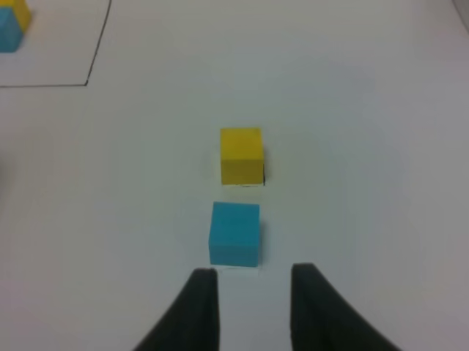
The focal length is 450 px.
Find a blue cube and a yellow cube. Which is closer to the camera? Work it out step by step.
Blue cube: pixel (235, 235), depth ≈ 36.6 cm
Yellow cube: pixel (241, 155), depth ≈ 41.8 cm
Comparison: 36.6 < 41.8
Closer to the camera: blue cube
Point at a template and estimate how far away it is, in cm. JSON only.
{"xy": [9, 22], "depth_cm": 57.5}
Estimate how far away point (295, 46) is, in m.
0.59
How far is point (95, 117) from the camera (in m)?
0.51
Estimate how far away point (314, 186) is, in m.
0.45
